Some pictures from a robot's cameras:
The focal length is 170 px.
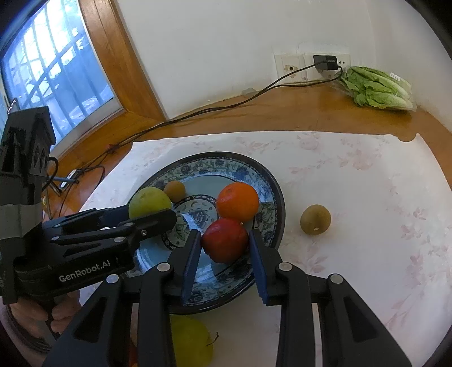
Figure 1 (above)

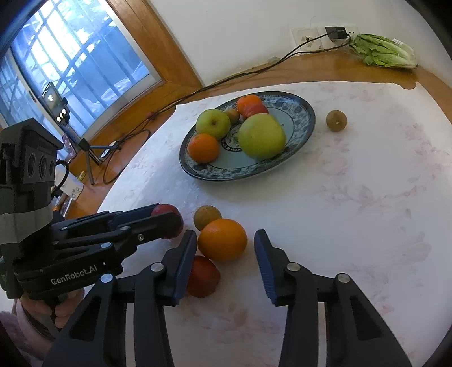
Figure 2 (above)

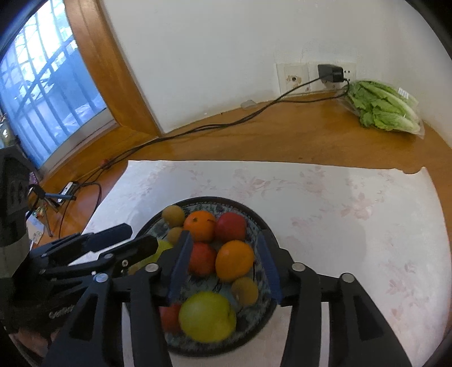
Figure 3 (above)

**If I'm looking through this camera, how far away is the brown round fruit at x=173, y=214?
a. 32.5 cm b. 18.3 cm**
b. 18.3 cm

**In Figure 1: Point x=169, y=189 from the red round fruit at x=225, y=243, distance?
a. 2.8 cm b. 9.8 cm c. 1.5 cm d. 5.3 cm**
b. 9.8 cm

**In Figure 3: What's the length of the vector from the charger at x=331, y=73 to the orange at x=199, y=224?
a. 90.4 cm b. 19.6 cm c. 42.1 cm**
c. 42.1 cm

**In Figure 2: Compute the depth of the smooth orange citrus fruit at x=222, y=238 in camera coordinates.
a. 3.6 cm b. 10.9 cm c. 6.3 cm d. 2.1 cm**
b. 10.9 cm

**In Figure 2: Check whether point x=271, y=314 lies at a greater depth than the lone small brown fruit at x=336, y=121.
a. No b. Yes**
a. No

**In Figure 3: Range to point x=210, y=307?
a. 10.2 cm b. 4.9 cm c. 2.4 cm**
a. 10.2 cm

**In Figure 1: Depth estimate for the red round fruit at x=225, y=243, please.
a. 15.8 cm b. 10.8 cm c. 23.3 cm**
b. 10.8 cm

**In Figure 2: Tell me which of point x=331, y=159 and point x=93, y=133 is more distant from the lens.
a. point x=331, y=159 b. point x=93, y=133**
b. point x=93, y=133

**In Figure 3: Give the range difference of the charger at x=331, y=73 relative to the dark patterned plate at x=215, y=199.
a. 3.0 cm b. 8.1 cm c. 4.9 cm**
b. 8.1 cm

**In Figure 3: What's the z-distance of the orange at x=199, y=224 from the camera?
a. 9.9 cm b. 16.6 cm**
b. 16.6 cm

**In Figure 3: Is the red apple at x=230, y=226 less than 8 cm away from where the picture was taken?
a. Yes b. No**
b. No

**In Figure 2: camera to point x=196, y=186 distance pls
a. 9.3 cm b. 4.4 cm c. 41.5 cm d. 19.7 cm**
d. 19.7 cm

